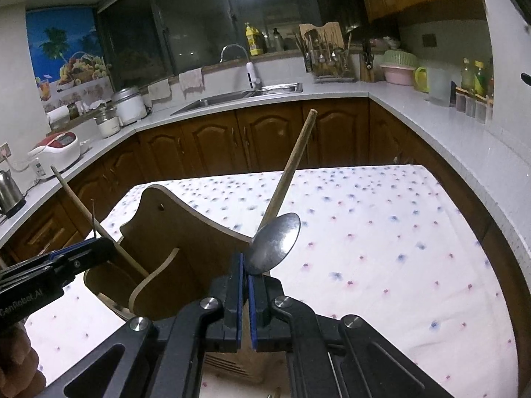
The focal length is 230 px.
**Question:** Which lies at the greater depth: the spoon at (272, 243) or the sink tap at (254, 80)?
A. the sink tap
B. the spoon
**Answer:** A

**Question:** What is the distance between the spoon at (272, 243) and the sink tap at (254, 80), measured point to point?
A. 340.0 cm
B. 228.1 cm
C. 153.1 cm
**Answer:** C

